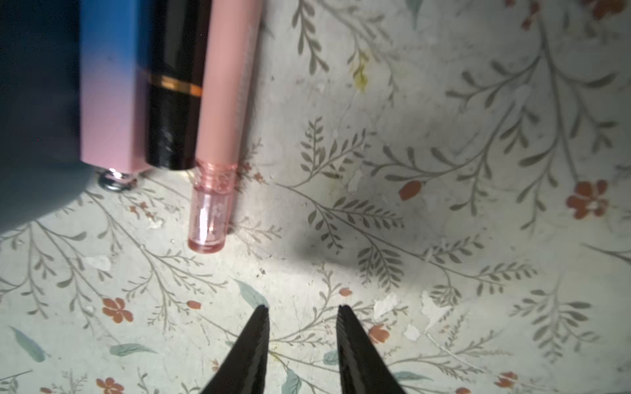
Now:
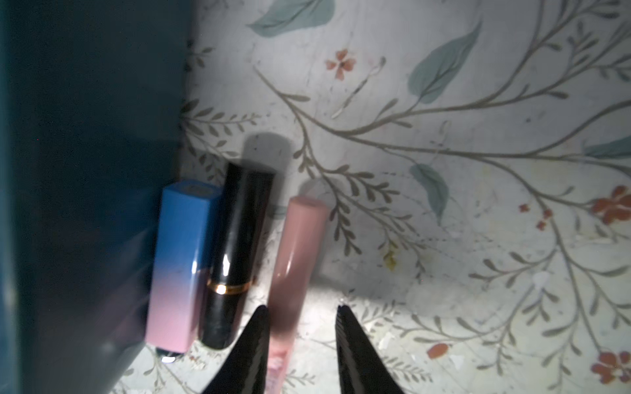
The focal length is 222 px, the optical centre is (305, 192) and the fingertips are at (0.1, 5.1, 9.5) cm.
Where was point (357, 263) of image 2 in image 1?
[324, 83]
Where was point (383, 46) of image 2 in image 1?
out of view
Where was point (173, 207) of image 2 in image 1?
out of view
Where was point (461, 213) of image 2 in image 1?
[439, 12]
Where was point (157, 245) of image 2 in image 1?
[81, 25]
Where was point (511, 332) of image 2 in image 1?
[487, 163]
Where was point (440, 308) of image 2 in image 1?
[414, 136]
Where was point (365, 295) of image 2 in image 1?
[333, 123]
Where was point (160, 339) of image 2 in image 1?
[98, 154]
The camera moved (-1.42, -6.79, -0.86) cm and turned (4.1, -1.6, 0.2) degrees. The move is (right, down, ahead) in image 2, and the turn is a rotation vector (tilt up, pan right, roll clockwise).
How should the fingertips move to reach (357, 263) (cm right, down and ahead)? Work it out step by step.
Match in image 1: (324, 83)
Lens distortion: small
Without the rotation = (324, 83) rotated by (-4.1, 1.6, -0.2) degrees = (329, 102)
Disparity in y = 102 − 263 = -161 px
Pixels from centre = 102 − 192 = -90 px
Depth = (focal length × move down − pixels from centre × move ahead) / disparity = (222 × (-6.79) − (-90) × (-0.86)) / (-161) = (-1507.38 − 77.4) / (-161) = -1584.78 / (-161) = 9.8 cm
Right of the camera ≈ 2.3 cm
Down from the camera ≈ 2.9 cm
Offset = (right, down, depth) − fingertips = (2.3, 2.9, 9.8) − (0.1, 5.1, 9.5) = (2.2, -2.2, 0.3) cm
If I closed now, would that point be between the fingertips? maybe
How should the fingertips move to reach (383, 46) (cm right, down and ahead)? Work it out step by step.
Match in image 1: out of view, so can't triangulate
Estimated depth ≈ 8.7 cm
Right of the camera ≈ 3.0 cm
Down from the camera ≈ -5.4 cm
Offset = (right, down, depth) − fingertips = (3.0, -5.4, 8.7) − (0.1, 5.1, 9.5) = (2.9, -10.5, -0.8) cm
If I closed now, would that point be between the fingertips? no
